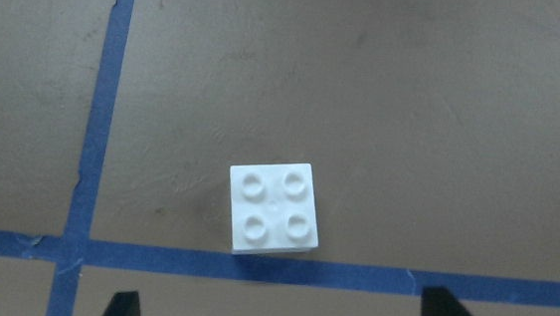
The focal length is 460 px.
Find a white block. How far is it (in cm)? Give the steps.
Location: (274, 218)
Opposite edges: (271, 165), (275, 252)
Size in pixels = sqrt((275 - 271)**2 + (252 - 165)**2) = 87 px
True size ~ 3.2 cm
Depth = focal length * true size / size in pixels = 460 * 3.2 / 87 = 16.9 cm
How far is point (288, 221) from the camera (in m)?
0.171
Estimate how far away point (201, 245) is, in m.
0.187
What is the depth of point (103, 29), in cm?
21.5
